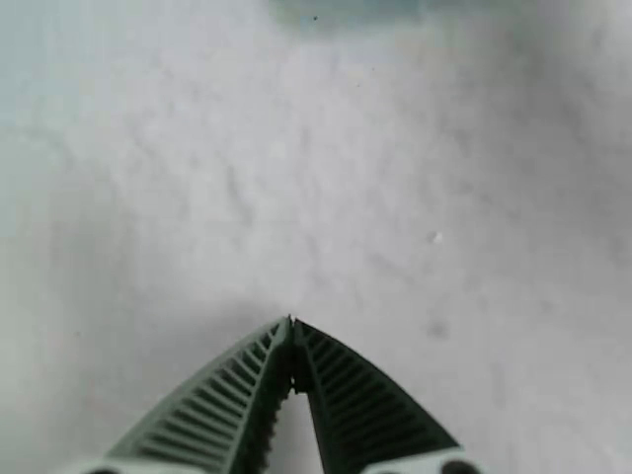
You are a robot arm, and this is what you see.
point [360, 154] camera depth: 16.1 centimetres.
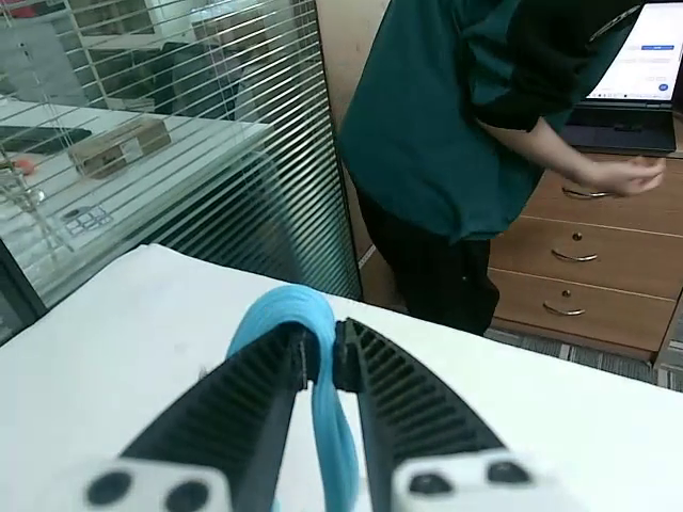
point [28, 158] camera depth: 60.1 centimetres.
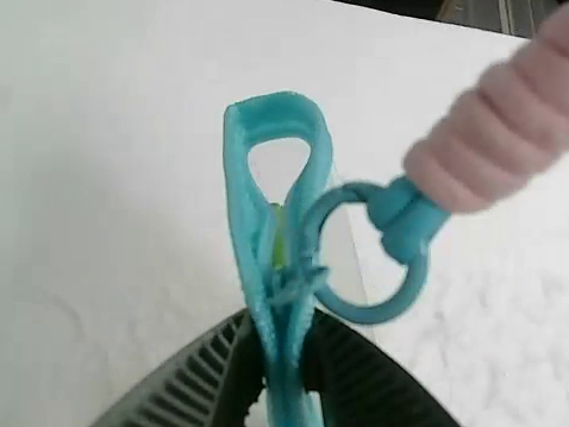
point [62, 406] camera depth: 27.8 centimetres.
